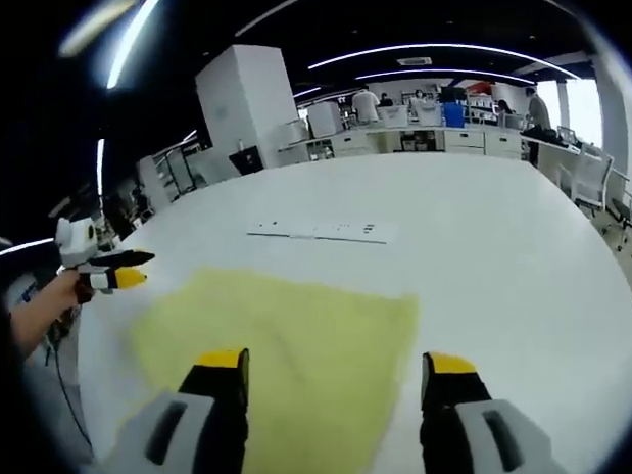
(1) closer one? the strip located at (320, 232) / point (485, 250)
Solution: point (485, 250)
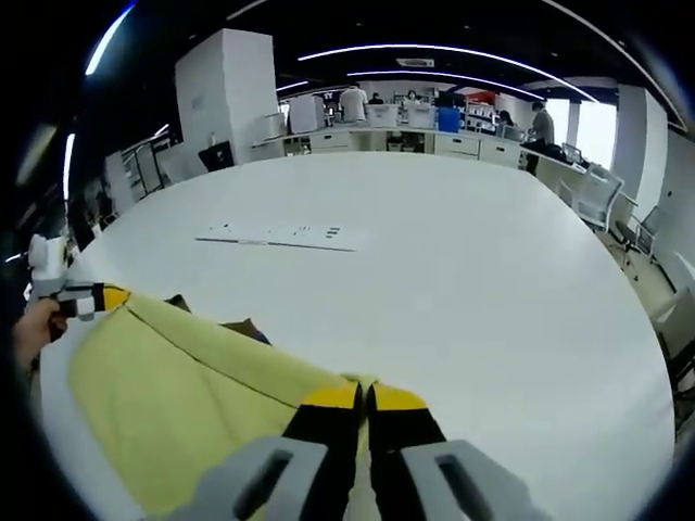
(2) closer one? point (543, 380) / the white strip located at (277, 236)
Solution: point (543, 380)
